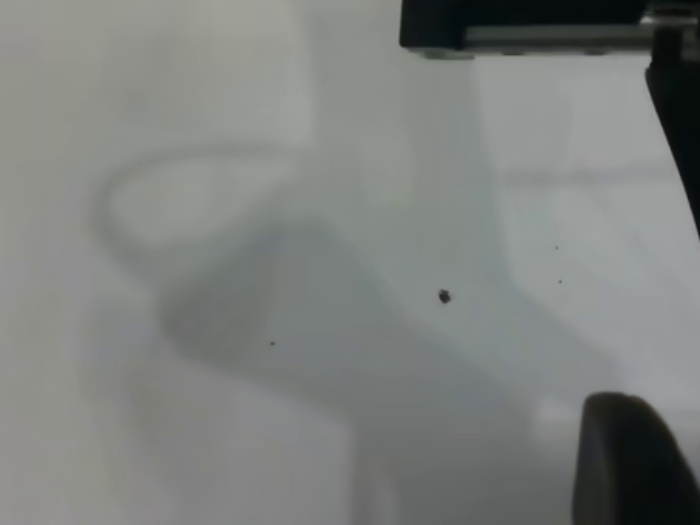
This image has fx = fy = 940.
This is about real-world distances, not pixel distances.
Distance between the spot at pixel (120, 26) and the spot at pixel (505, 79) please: About 14.2cm.
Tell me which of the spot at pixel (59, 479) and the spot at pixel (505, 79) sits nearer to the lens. The spot at pixel (59, 479).
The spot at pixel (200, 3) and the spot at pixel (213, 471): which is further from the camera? The spot at pixel (200, 3).
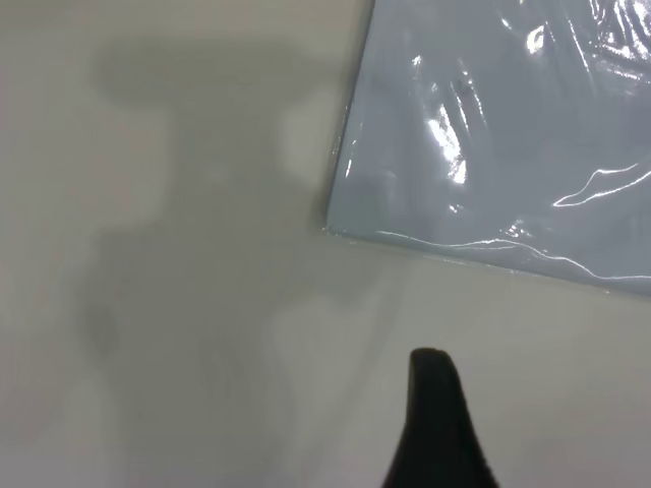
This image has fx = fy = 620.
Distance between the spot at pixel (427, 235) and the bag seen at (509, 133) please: About 6.7cm.
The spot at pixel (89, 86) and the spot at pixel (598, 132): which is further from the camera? The spot at pixel (598, 132).
